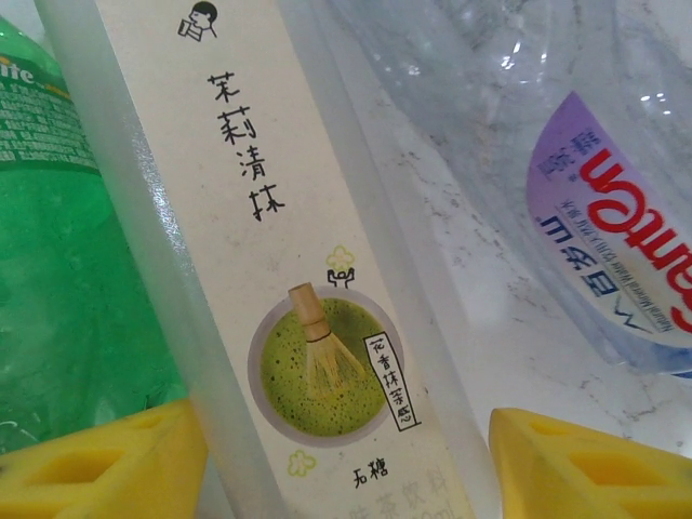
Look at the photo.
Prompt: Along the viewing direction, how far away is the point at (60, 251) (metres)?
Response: Approximately 0.086 m.

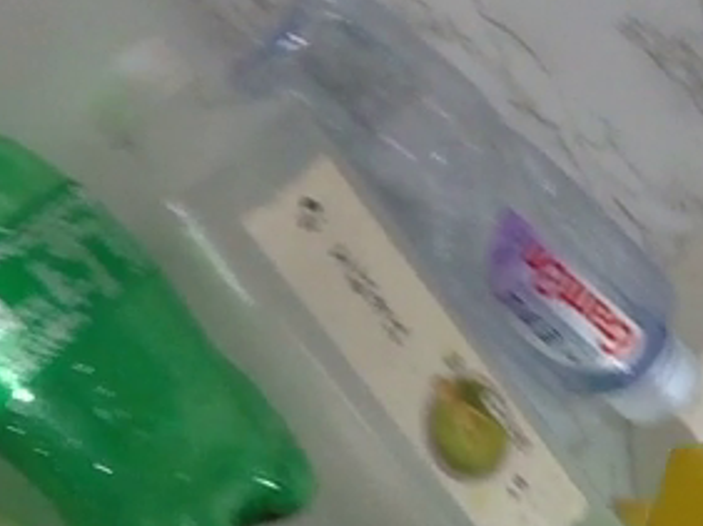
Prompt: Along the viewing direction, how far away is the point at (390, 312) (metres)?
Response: Approximately 0.263 m.

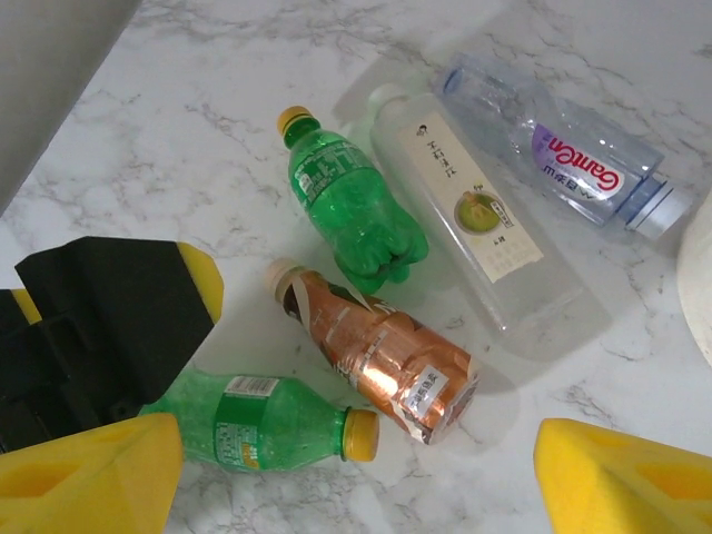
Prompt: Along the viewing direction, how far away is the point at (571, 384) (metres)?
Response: Approximately 0.276 m.

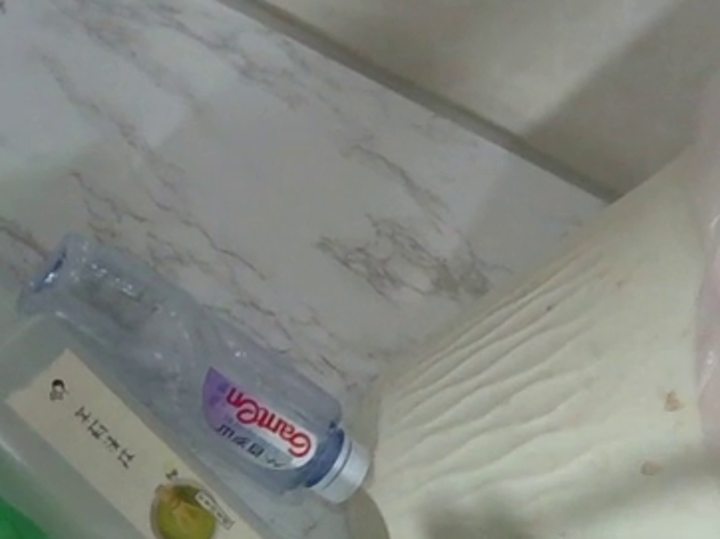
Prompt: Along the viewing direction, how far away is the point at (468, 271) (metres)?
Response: Approximately 0.566 m.

